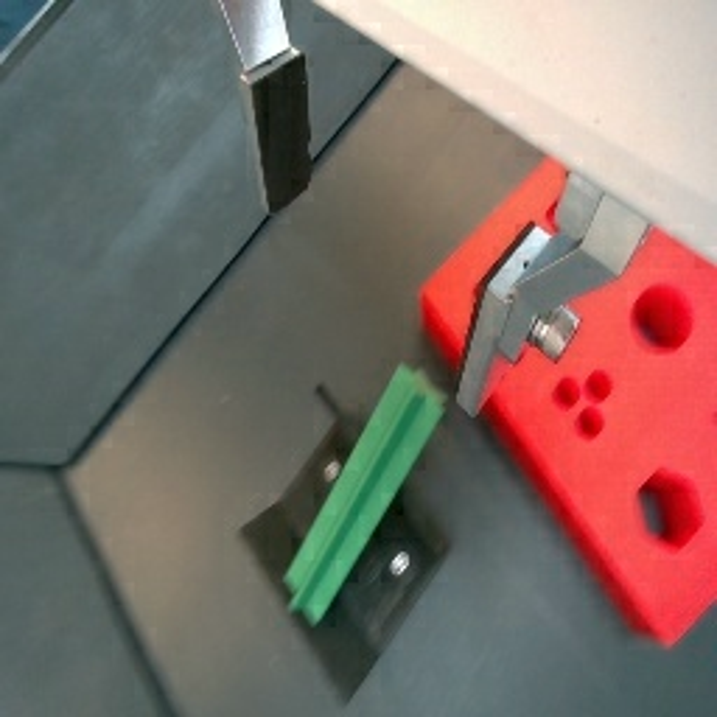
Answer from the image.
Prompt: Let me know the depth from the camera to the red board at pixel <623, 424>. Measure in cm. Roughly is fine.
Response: approx. 28 cm

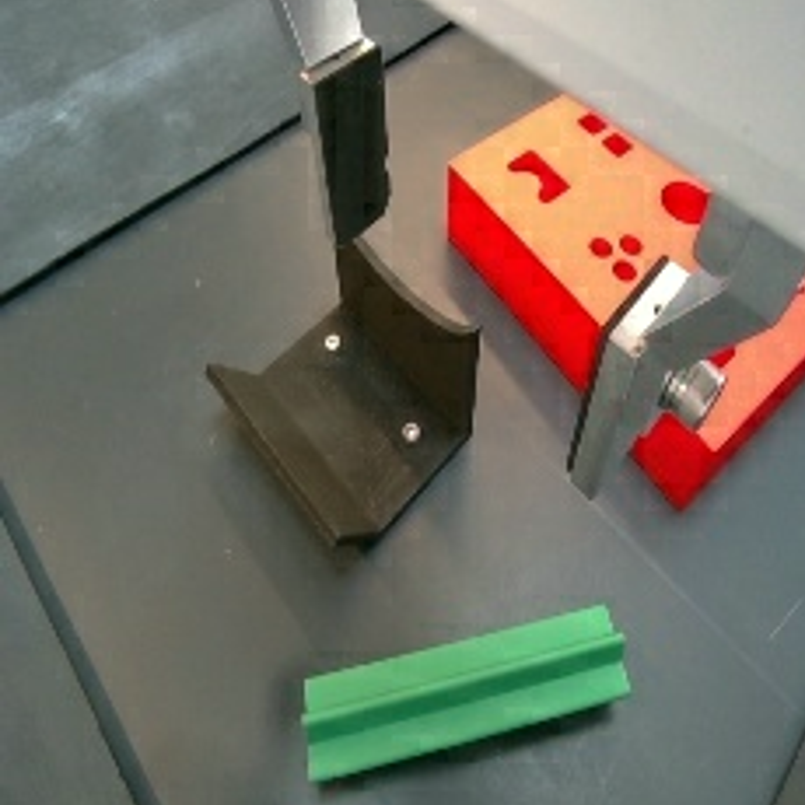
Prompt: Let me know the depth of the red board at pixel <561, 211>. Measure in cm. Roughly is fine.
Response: approx. 36 cm

